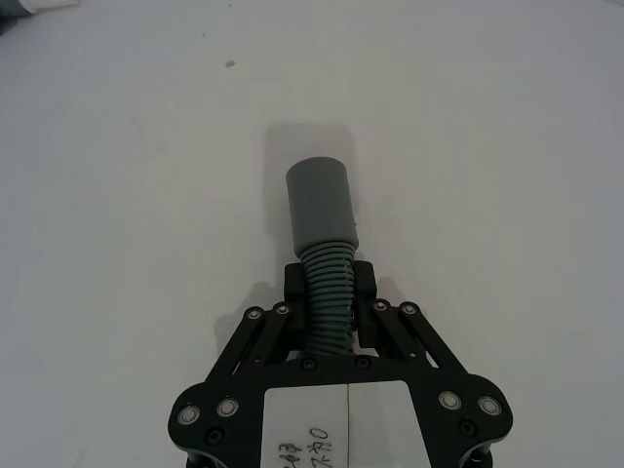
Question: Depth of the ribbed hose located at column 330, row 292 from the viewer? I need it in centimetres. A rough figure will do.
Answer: Its depth is about 16 cm.

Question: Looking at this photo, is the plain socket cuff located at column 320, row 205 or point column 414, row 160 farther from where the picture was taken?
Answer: Farther: point column 414, row 160

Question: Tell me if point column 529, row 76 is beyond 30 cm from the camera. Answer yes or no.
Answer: No.

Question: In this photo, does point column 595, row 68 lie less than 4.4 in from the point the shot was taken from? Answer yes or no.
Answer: No.

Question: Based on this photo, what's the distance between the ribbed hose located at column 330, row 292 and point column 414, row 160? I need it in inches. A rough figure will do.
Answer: Roughly 4 in in a straight line.

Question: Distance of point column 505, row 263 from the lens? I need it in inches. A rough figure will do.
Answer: 7 in from the camera.

